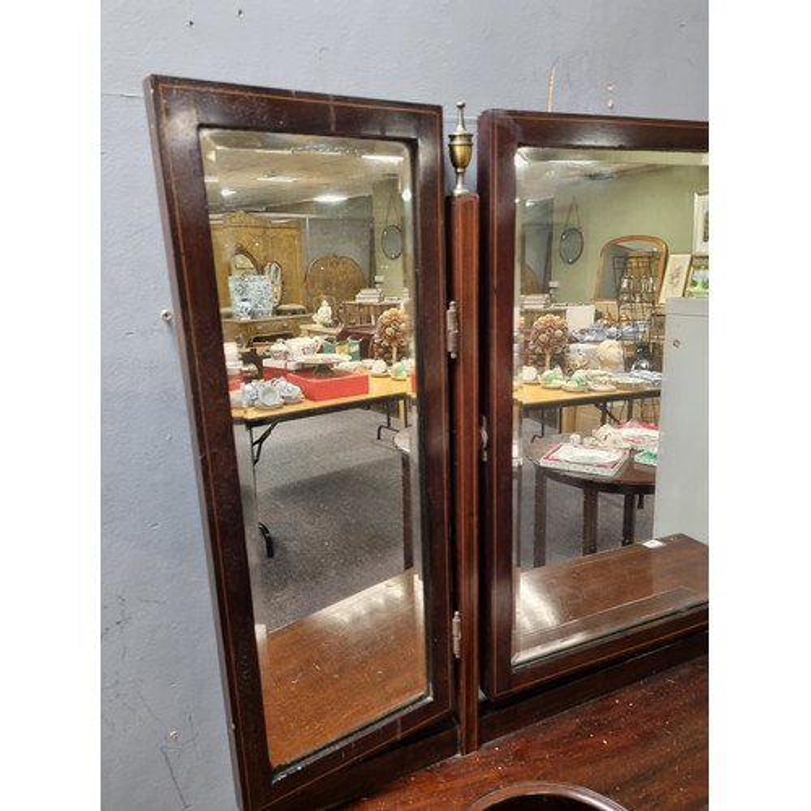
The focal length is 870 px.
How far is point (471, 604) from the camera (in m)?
0.85
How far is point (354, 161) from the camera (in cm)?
74.2
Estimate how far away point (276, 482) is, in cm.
76.5
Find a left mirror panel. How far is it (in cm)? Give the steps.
Position in the image: (315, 414)
Edge pixels: (289, 96), (341, 764)
Apparent span = sqrt((341 - 289)^2 + (764 - 96)^2) = 670 px
Real span: about 59.0 cm
Depth = focal length * real span / apparent span = 870 * 59.0 / 670 = 76.6 cm
